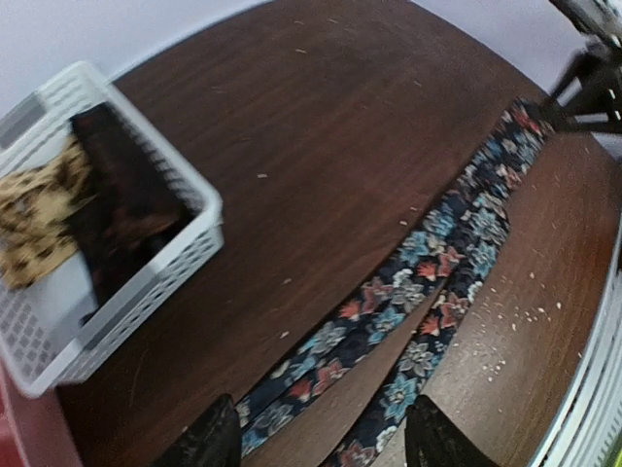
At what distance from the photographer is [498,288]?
12.15 inches

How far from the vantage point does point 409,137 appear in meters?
0.369

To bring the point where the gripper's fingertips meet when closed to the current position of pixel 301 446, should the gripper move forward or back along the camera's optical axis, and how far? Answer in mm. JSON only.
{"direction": "forward", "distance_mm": 144}

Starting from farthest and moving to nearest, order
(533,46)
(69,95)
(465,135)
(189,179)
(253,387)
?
(533,46) > (465,135) > (69,95) > (253,387) > (189,179)

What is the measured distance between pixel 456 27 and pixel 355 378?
63.4cm

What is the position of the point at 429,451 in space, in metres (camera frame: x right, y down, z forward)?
(0.029, 0.056, 0.072)

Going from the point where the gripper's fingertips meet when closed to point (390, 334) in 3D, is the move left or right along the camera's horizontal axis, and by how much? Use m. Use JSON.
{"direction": "right", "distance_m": 0.063}

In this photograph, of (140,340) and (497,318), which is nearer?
(140,340)

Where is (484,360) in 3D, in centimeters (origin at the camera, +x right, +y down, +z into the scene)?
(16.2, 11.4, 27.9)

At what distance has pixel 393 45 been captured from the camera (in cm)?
44.6

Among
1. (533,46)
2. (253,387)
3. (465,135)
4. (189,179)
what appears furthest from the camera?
(533,46)

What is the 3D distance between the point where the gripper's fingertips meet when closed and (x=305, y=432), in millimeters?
182

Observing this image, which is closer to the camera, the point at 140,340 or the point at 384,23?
the point at 140,340

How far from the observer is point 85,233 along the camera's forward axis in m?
0.225

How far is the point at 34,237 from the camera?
24.6 centimetres

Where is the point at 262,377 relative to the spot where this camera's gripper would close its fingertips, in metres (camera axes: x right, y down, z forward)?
(-0.048, 0.059, 0.162)

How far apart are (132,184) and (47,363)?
0.169 meters

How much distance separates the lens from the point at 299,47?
41.9 centimetres

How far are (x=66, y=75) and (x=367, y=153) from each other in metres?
0.368

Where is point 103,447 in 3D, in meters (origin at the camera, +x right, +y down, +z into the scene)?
(-0.194, 0.182, 0.210)

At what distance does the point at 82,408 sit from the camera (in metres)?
0.220

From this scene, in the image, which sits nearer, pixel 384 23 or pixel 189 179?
pixel 189 179

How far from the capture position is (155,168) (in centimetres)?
24.4

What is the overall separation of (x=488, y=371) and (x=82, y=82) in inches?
21.49

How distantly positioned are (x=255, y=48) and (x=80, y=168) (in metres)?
0.290

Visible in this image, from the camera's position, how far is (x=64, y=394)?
221mm

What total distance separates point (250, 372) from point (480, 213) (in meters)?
0.286
